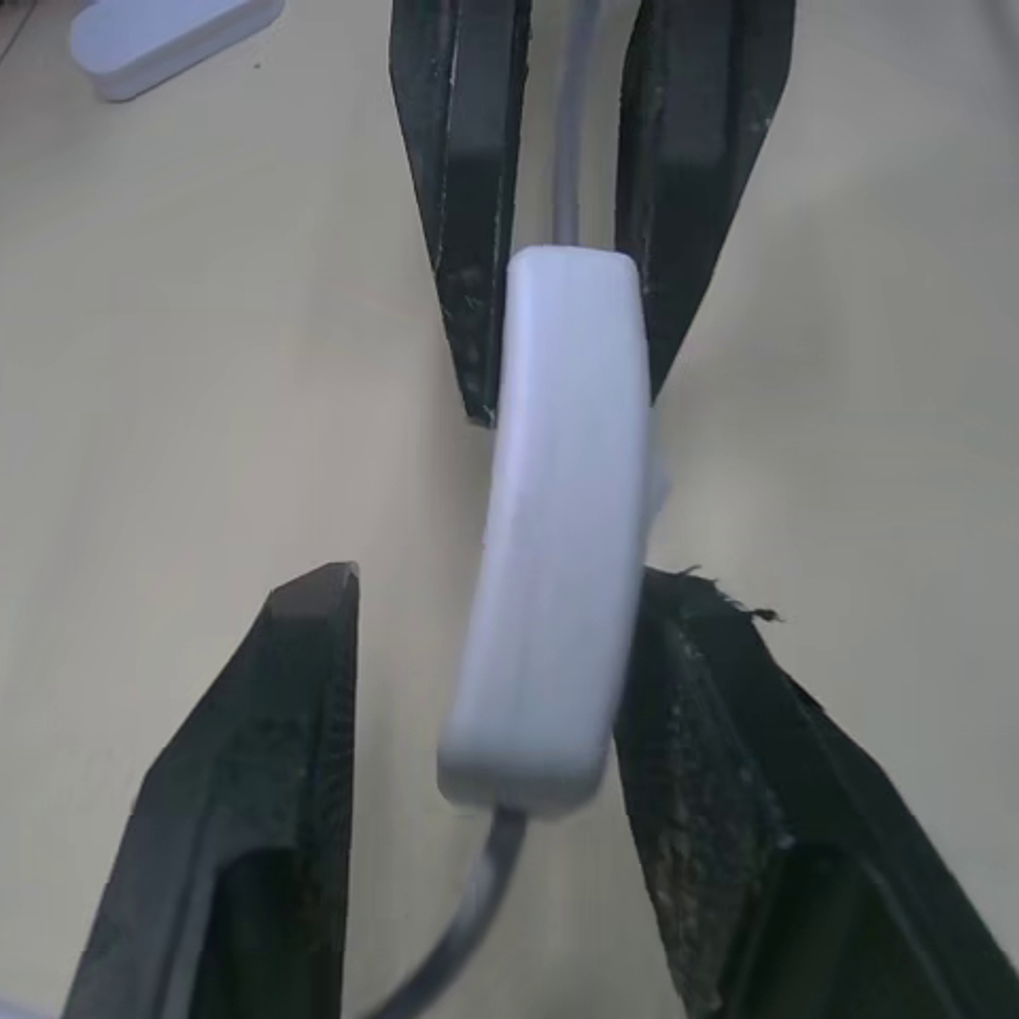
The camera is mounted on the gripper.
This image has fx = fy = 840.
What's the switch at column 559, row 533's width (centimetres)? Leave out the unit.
1.3

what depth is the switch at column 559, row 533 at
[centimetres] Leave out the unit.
7.2

